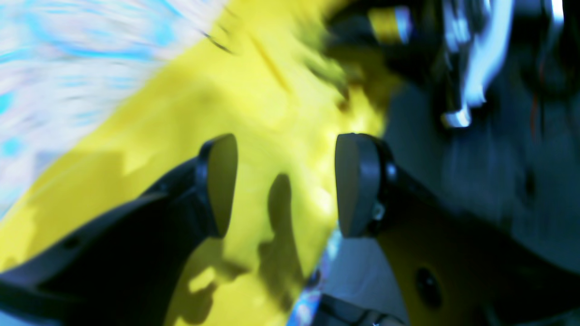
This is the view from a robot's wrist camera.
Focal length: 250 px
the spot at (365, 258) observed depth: 25.3 centimeters
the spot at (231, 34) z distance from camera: 22.6 centimeters
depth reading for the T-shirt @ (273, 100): 23.8 centimeters
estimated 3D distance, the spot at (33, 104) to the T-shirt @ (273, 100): 16.9 centimeters
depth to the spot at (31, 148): 14.8 centimeters
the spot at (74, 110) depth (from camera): 16.1 centimeters
